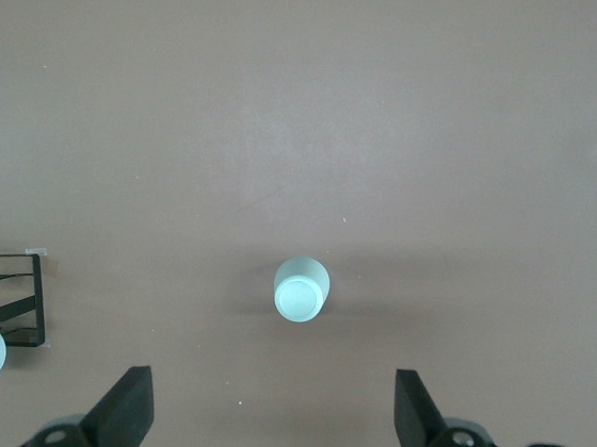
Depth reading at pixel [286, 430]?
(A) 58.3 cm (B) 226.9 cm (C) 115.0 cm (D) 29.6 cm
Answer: A
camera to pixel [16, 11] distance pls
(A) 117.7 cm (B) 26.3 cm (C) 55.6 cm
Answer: C
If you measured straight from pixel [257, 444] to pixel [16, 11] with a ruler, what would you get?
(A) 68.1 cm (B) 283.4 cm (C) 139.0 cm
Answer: A
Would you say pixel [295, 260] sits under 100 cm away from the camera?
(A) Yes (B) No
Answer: A
